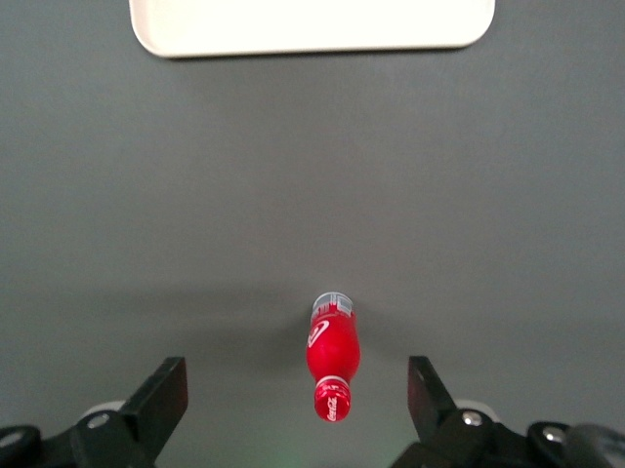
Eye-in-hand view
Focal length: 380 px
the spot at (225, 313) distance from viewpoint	46.6 centimetres
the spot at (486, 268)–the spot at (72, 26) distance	53.9 centimetres
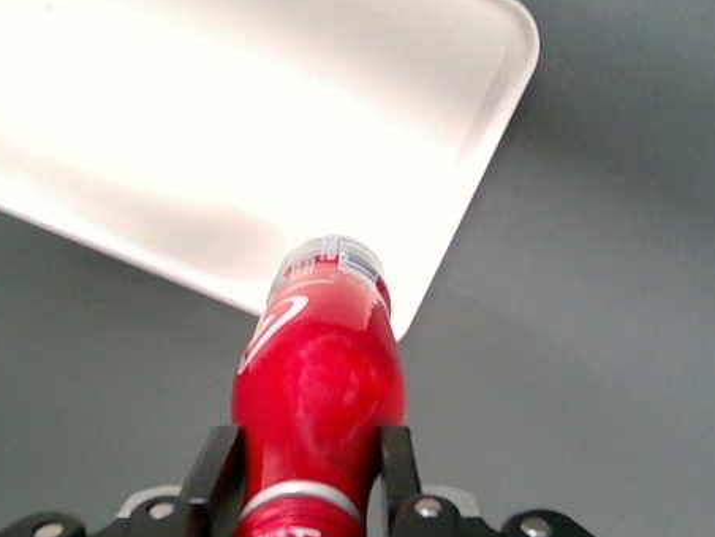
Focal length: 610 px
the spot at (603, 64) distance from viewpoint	41.3 centimetres
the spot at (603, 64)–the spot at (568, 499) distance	33.7 centimetres
